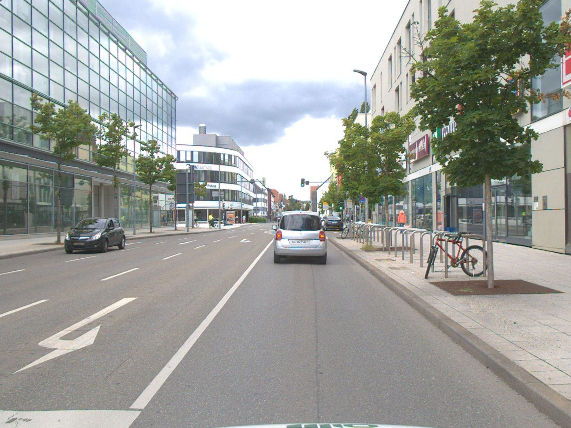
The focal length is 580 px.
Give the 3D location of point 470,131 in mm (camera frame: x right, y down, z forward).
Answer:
(3316, -1410, 10247)

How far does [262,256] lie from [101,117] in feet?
75.9

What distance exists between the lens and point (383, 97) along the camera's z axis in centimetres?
5683

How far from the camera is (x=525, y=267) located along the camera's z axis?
14.3 metres

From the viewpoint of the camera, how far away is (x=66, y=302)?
10460 millimetres

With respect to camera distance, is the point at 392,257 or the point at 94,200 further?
the point at 94,200

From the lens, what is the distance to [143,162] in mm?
47956

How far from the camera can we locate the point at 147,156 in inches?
1937

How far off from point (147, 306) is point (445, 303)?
16.0 ft

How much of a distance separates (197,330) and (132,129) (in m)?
35.4

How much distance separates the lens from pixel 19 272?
1678cm

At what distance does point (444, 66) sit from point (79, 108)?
24286mm

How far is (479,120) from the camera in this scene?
32.7ft

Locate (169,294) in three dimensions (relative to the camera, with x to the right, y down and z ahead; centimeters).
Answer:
(-224, 147, 1121)

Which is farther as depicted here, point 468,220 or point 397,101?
point 397,101

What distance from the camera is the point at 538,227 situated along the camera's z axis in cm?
1983

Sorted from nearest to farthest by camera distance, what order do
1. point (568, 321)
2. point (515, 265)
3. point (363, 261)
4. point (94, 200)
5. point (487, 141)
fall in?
point (568, 321), point (487, 141), point (515, 265), point (363, 261), point (94, 200)

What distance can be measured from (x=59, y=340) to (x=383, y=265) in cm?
1053

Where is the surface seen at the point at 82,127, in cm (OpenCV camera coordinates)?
(-1011, -414, 2903)

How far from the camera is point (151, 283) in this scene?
13.0 meters

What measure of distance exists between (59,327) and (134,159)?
37966 millimetres

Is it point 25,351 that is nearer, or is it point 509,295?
point 25,351

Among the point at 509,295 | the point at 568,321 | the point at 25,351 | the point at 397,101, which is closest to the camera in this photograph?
the point at 25,351
